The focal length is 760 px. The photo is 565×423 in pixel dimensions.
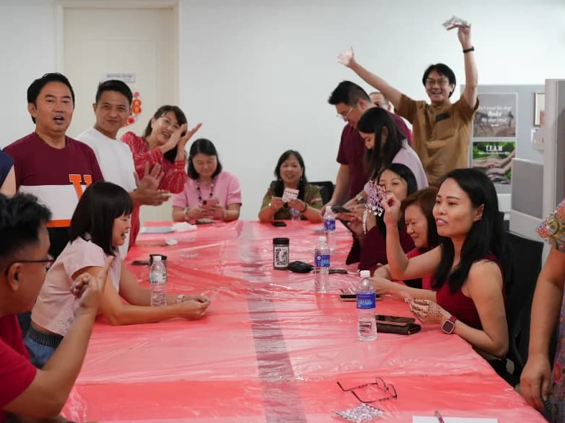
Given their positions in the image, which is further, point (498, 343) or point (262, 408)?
point (498, 343)

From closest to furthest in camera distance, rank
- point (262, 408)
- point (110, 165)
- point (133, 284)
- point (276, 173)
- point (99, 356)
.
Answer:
point (262, 408), point (99, 356), point (133, 284), point (110, 165), point (276, 173)

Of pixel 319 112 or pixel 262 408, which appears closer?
pixel 262 408

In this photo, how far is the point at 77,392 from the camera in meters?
1.95

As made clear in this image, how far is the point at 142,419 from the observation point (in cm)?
179

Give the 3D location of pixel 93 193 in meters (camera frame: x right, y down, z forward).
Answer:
(-0.63, -0.06, 2.50)

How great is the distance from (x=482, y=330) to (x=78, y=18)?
587 centimetres

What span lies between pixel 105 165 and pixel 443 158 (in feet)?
7.75

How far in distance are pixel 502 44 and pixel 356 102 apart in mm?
3047

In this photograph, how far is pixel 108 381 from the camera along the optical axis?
2042mm

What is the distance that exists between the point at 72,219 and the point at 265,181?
493 cm

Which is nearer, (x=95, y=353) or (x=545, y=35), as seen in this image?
(x=95, y=353)

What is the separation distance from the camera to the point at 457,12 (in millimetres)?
7392

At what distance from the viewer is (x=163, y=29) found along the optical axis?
736 cm

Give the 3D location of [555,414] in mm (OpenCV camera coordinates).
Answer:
(717, 533, 2016)

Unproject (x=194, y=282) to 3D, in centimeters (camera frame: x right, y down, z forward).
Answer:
(-39, 31, 333)

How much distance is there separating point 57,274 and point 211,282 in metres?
0.96

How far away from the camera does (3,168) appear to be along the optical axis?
8.12ft

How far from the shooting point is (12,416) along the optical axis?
1.73m

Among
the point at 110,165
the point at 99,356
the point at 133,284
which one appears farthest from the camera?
the point at 110,165

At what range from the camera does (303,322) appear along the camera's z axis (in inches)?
104

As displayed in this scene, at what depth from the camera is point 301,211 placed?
16.6ft

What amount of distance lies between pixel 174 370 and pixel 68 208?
1088 mm
